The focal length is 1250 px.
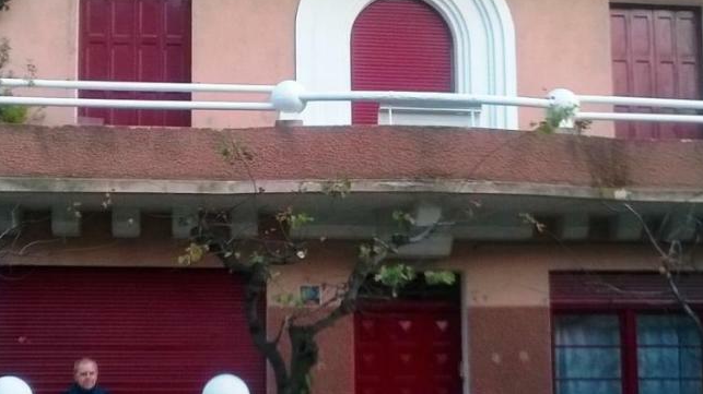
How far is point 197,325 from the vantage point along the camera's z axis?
42.2 feet

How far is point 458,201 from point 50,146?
3854 millimetres

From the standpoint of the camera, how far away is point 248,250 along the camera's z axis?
12.4 m

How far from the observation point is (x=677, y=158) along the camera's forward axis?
41.2ft

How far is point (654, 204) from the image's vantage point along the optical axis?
41.1 feet

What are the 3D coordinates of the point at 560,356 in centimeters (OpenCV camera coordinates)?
(228, 175, 1361)

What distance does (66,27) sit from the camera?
43.1 ft

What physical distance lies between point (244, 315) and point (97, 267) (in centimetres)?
159

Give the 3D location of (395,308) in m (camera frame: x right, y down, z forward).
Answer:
(0.47, 1.20, 13.41)

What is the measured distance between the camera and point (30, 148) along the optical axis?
11.5 metres

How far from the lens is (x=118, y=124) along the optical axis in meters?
13.1

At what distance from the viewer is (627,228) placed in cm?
1331

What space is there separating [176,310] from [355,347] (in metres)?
1.94

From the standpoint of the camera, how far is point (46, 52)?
42.9ft

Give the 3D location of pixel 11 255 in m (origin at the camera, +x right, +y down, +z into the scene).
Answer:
(-3.42, 0.59, 12.45)

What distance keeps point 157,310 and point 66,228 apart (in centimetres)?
130

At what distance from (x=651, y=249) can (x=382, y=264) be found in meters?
3.33

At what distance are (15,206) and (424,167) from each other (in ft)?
13.1

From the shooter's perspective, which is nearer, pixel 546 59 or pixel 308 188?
pixel 308 188
